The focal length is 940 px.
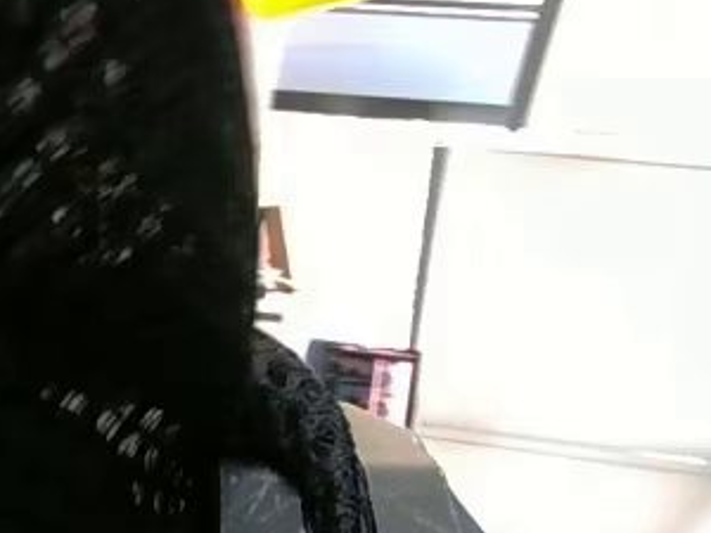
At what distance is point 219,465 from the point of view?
7.2cm

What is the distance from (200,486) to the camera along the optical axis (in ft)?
0.239

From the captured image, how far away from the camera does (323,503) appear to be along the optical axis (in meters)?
0.070

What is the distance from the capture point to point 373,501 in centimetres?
7.1
